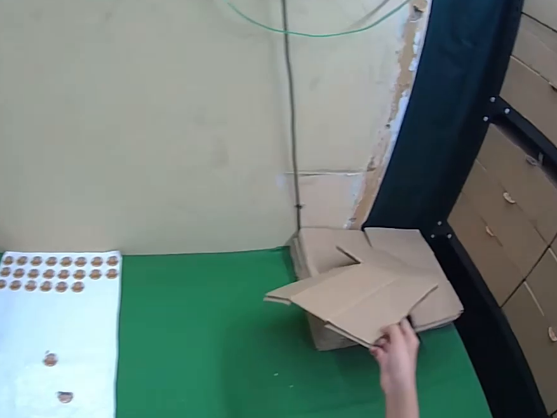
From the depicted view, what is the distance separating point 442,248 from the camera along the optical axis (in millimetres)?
1034

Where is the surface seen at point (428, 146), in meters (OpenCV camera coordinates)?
(0.383, -0.144, 0.915)

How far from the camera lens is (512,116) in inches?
32.25

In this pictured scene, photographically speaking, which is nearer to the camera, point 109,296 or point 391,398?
point 391,398

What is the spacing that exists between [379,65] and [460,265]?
1.827 ft

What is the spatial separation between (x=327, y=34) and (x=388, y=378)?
1.864 feet

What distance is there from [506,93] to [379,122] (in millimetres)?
343

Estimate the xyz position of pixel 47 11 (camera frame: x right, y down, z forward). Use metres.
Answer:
(-0.371, -0.342, 0.513)

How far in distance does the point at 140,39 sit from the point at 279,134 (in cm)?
33.6

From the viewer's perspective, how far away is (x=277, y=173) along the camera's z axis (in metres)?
0.864

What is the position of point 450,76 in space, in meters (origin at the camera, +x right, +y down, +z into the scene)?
(0.414, -0.282, 0.797)

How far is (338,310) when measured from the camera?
2.135 ft

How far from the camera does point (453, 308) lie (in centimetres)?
83.1

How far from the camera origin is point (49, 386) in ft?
2.010

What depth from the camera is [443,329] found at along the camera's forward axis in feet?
2.948

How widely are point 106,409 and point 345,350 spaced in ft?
1.700

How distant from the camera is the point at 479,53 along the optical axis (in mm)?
758

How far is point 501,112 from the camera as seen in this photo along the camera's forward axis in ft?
2.714

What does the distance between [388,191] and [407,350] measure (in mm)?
561
